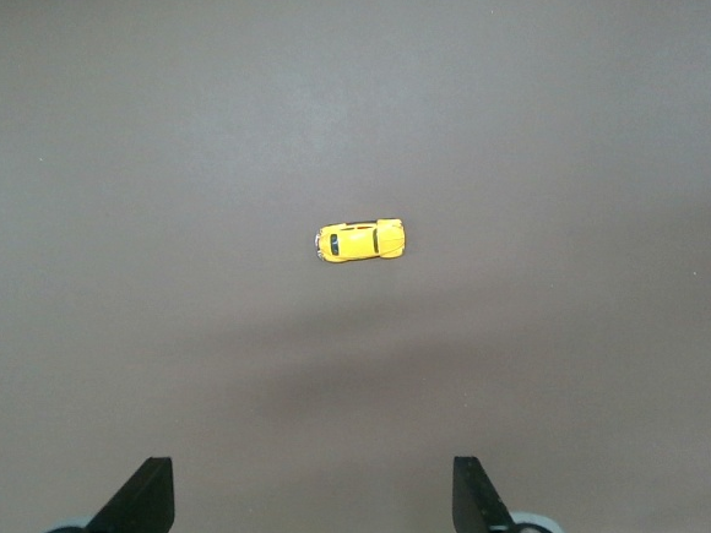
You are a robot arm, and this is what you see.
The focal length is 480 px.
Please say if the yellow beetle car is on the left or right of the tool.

right

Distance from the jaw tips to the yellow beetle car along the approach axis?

41.5 centimetres

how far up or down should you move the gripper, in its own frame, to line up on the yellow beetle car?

up 8.0 centimetres

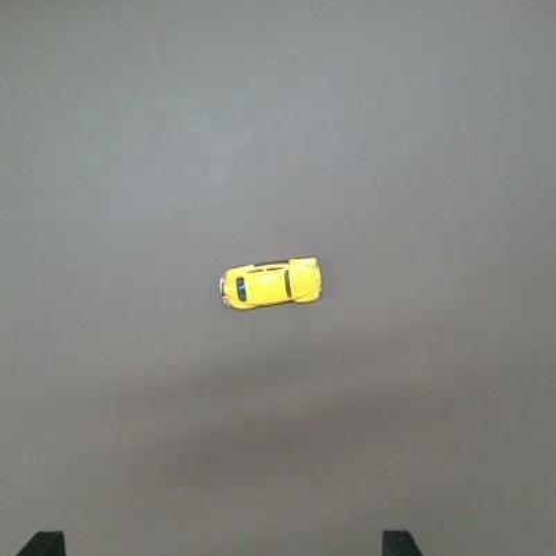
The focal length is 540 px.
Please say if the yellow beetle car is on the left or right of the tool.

right

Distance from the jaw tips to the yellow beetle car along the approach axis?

41.3 centimetres

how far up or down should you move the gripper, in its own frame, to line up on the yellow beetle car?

up 8.3 centimetres

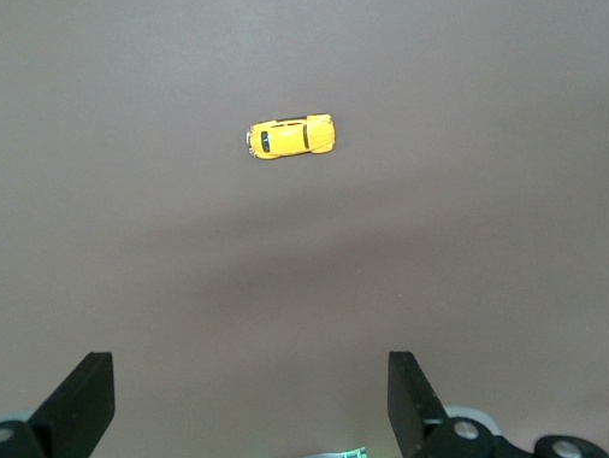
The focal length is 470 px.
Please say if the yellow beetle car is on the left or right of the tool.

right

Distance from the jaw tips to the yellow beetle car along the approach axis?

41.3 centimetres

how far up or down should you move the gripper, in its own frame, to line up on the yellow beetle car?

up 8.3 centimetres

